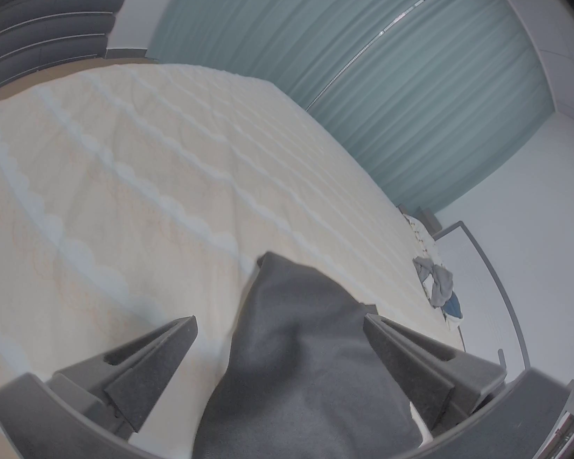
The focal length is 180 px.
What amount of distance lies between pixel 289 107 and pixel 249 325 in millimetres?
929

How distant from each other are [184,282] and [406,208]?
6.903 feet

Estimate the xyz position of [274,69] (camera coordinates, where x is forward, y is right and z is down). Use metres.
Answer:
(1.116, -0.082, -1.233)

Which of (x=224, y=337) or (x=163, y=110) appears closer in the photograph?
(x=224, y=337)

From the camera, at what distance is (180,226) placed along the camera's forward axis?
0.431ft

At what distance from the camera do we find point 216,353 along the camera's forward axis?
3.88 inches

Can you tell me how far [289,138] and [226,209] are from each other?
0.361m

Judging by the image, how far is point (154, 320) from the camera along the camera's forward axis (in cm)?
8.6

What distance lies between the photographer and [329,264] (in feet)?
0.821

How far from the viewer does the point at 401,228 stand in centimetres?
92.9

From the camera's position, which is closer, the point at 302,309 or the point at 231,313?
the point at 231,313

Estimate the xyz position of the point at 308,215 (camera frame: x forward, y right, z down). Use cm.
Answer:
(28.3, 3.4, -2.2)

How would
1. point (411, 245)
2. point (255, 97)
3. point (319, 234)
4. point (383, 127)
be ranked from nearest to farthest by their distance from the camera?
point (319, 234), point (255, 97), point (411, 245), point (383, 127)

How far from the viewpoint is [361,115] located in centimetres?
125.1

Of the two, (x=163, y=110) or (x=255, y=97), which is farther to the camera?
(x=255, y=97)

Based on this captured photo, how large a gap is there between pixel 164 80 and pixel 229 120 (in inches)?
5.82

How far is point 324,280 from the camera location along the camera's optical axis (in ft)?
0.572

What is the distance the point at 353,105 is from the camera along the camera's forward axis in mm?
1212

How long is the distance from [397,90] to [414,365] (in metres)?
1.707

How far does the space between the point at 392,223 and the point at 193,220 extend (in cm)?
88.8

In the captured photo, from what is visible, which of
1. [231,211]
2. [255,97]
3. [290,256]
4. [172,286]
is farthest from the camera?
[255,97]

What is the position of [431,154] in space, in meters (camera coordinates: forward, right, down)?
(1.309, 1.295, -0.669)

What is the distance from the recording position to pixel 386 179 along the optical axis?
156.0 centimetres
